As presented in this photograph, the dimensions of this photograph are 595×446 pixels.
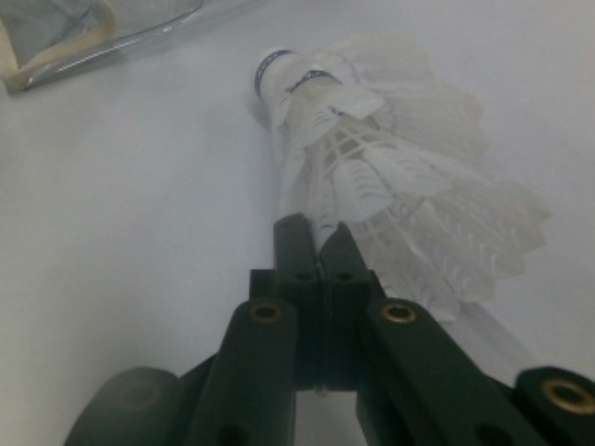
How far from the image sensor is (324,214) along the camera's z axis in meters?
0.11

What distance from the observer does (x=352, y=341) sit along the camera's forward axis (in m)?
0.08

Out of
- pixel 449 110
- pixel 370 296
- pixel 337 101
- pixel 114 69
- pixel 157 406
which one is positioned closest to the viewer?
pixel 157 406

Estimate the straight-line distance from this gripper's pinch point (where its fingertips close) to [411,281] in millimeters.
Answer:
31

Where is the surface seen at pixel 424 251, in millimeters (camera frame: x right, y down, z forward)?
(35, 8, 116)

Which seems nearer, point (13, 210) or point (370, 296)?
point (370, 296)

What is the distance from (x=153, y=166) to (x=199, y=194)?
1.13 inches

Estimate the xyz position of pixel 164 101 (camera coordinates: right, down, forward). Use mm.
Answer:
(-66, -60, 196)

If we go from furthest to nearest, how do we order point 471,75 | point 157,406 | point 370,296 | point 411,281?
1. point 471,75
2. point 411,281
3. point 370,296
4. point 157,406

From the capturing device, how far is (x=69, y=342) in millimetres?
131

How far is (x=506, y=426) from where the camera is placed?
1.94 inches

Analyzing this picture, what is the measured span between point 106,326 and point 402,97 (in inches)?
5.53

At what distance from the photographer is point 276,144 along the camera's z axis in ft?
0.53

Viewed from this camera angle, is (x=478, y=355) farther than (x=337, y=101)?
No

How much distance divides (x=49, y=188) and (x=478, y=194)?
0.17 m

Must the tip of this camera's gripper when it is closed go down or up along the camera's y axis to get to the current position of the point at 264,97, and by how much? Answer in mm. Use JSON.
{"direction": "up", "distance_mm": 62}

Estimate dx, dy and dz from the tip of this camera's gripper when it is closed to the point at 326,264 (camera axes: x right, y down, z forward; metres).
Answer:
(0.005, 0.002, -0.029)

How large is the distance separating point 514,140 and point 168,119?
0.15 m

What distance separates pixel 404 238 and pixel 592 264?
0.223ft

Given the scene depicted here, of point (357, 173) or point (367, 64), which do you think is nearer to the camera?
point (357, 173)

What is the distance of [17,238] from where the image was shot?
0.16 m

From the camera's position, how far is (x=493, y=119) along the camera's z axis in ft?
0.57

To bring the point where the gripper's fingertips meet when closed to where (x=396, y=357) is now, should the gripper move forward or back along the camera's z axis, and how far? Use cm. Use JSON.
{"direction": "back", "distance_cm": 5.1}

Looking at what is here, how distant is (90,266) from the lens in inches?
5.78

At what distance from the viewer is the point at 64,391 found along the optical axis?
0.12 metres

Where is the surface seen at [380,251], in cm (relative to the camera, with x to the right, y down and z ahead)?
(2.2, 0.8, 11.0)

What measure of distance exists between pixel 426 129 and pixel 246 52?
10.8cm
